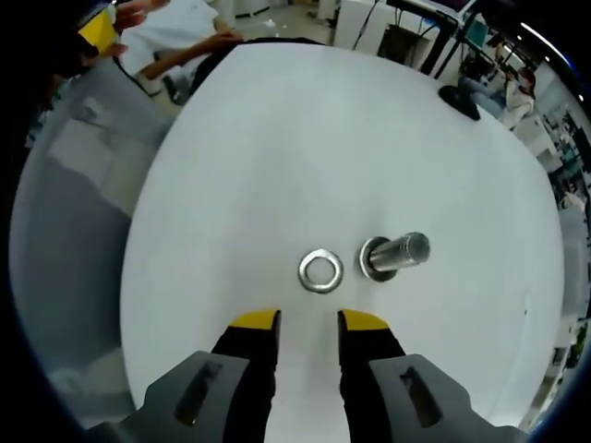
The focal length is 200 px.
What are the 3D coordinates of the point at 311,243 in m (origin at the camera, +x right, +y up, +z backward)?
(0.008, -0.014, -0.157)

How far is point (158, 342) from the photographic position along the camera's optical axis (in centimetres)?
12.3

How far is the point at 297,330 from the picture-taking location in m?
0.137

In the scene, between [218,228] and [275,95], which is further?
[275,95]

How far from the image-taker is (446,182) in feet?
0.600

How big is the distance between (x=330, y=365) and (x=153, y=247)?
7.51 inches

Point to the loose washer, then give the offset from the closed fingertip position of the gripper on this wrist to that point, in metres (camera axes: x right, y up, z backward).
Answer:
(320,270), offset (0.011, 0.026, -0.025)

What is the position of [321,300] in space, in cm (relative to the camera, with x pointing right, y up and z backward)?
(1.6, -5.8, -14.5)

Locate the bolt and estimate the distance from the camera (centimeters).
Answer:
(396, 254), 10.4 centimeters

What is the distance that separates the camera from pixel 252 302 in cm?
14.2

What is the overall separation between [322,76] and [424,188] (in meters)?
0.210

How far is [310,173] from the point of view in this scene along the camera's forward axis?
174mm

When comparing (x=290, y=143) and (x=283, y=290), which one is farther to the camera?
(x=290, y=143)

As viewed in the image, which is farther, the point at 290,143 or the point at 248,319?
the point at 290,143

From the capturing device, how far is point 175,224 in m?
0.155

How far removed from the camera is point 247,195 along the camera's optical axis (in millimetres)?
165

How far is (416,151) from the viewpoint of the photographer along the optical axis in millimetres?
191

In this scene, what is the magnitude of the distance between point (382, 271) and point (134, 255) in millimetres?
235

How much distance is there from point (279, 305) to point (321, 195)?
0.099m
